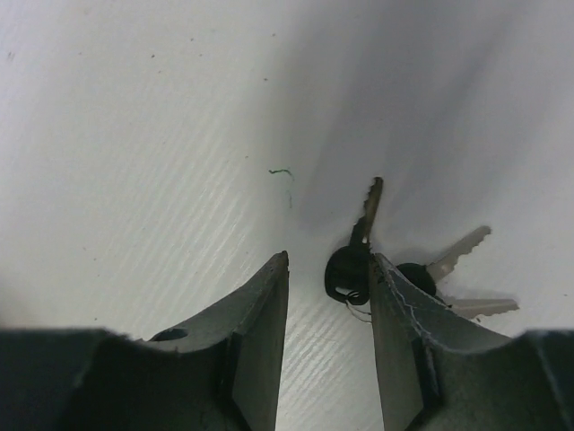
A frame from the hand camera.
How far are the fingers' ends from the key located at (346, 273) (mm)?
20
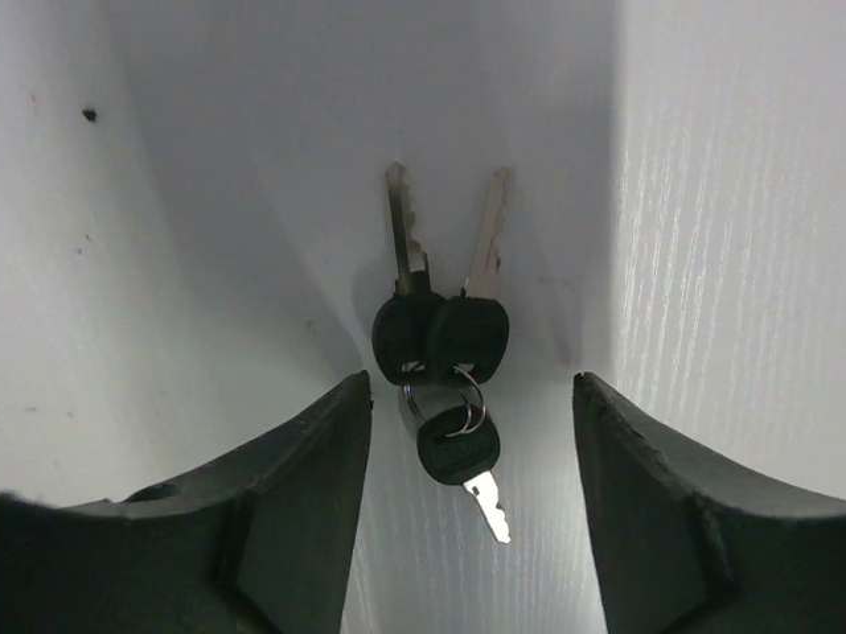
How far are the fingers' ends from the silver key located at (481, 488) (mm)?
41
